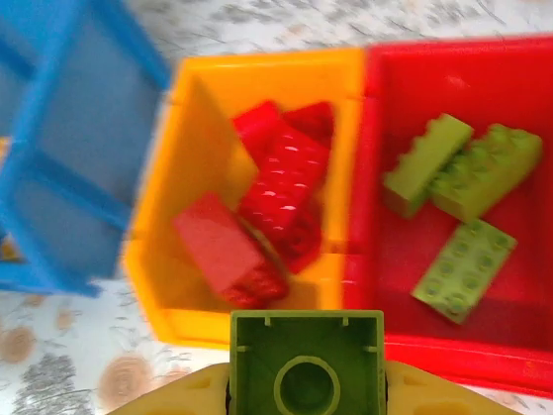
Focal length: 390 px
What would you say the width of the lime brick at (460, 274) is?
Close to 3.3 centimetres.

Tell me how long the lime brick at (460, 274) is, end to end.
Best guess, 6.3 centimetres.

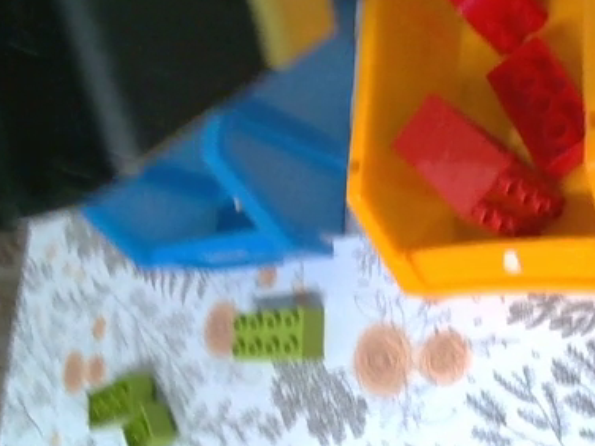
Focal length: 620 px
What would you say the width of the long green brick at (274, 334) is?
Close to 3.0 centimetres.

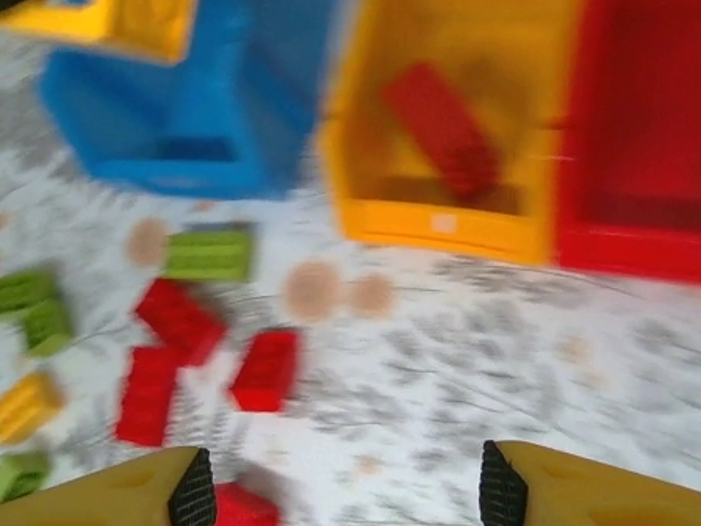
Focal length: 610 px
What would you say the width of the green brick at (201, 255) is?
Close to 3.2 centimetres.

